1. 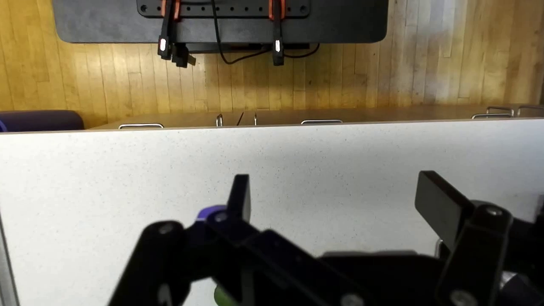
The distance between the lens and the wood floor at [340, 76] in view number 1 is 1.41 m.
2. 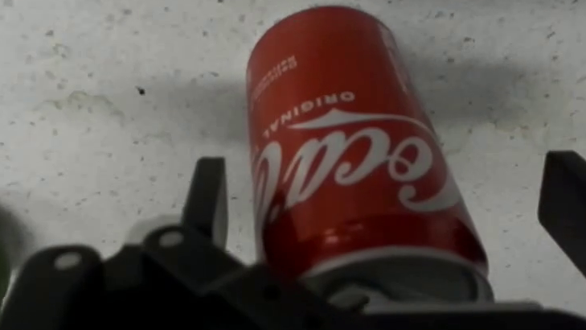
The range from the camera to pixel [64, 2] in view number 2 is 0.18 m.
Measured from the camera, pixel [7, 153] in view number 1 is 0.61 m away.
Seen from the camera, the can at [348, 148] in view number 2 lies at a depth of 0.15 m.
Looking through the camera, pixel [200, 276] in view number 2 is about 0.10 m away.
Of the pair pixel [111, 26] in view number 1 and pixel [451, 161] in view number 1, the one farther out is pixel [451, 161] in view number 1.
